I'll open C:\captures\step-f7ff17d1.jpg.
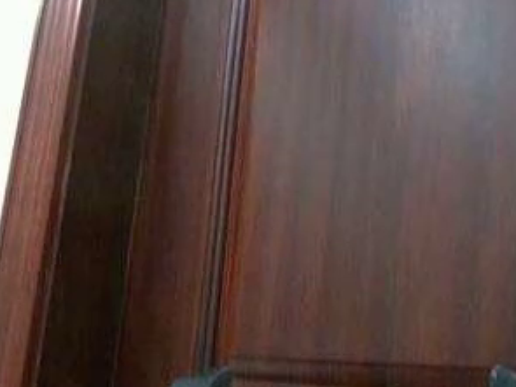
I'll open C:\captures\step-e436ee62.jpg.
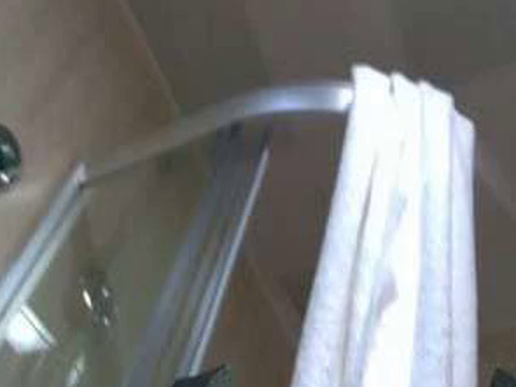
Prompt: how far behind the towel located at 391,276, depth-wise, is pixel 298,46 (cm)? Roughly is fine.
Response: The gap is 68 centimetres.

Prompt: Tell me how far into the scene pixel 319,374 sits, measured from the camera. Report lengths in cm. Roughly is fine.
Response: Looks like 52 centimetres.

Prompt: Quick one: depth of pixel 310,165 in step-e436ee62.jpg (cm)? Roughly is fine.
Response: Estimated at 103 centimetres.

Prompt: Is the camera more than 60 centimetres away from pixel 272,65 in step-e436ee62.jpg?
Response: yep

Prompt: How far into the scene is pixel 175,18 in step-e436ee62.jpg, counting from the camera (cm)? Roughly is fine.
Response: It's about 135 centimetres away.

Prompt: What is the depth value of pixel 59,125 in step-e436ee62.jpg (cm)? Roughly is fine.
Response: Close to 118 centimetres.

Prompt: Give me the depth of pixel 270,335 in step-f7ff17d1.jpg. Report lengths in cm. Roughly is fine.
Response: The camera is 57 centimetres from pixel 270,335 in step-f7ff17d1.jpg.

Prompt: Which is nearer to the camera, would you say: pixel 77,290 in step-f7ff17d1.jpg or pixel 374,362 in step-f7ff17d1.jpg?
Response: Should be pixel 374,362 in step-f7ff17d1.jpg.

